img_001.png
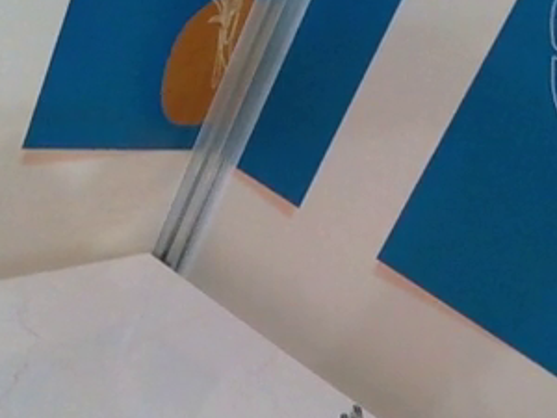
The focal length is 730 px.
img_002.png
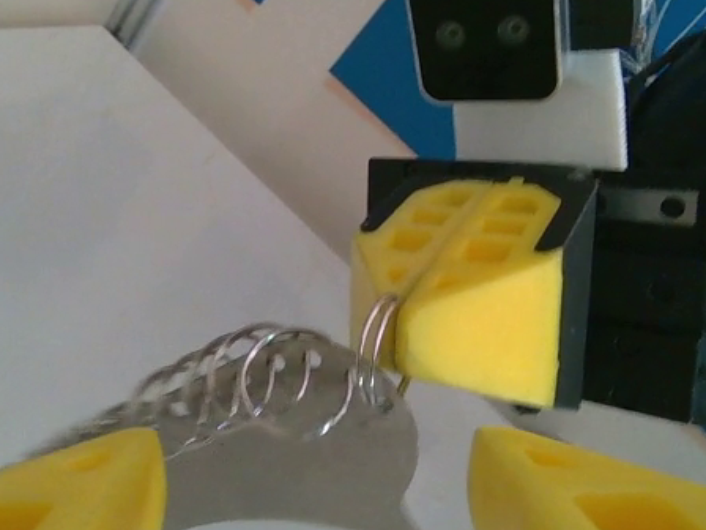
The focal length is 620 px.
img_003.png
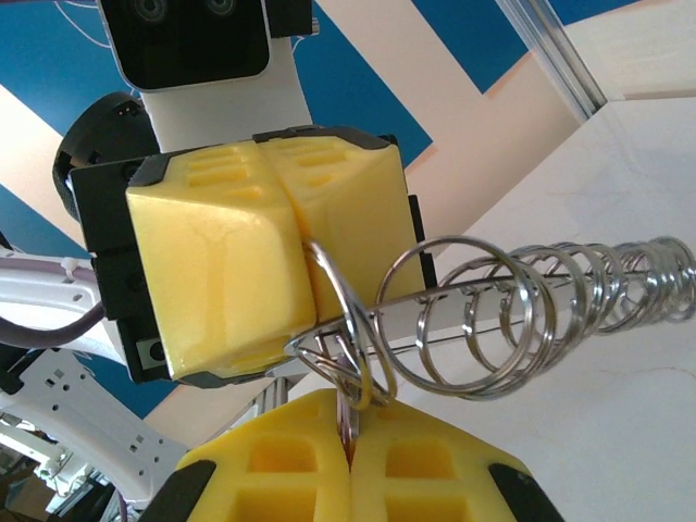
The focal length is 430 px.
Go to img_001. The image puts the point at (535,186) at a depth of 72.9 cm.
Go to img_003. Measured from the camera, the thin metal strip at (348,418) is 7.6 cm away.
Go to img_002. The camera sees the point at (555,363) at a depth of 14.0 cm.
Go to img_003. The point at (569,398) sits 35.9 cm from the camera.
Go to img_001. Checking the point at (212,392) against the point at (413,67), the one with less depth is the point at (212,392).
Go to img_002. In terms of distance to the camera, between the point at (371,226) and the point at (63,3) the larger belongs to the point at (63,3).
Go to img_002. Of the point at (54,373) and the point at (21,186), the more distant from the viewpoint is the point at (21,186).
